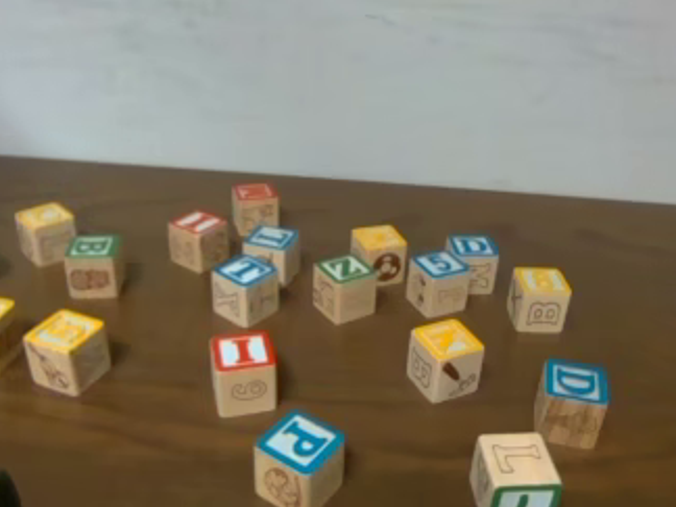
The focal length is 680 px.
how wide the cube seen at (303, 445) is?
4.3 centimeters

Estimate depth: the cube seen at (303, 445).
29.3 centimeters

